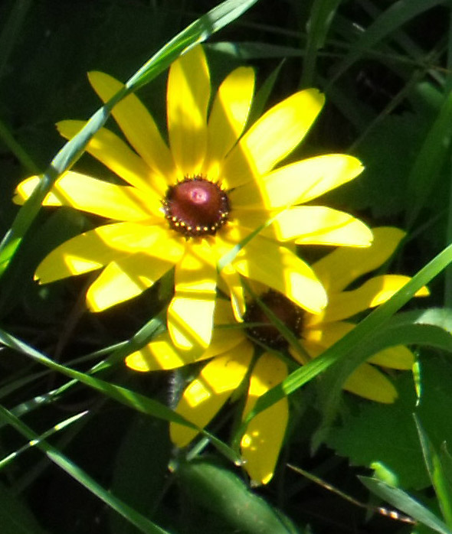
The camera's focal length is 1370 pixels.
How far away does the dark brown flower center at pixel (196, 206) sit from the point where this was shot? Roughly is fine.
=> The dark brown flower center at pixel (196, 206) sits 30 cm from the camera.
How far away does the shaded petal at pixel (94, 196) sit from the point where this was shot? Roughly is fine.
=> The shaded petal at pixel (94, 196) sits 29 cm from the camera.
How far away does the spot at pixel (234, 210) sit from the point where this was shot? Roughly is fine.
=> The spot at pixel (234, 210) sits 31 cm from the camera.
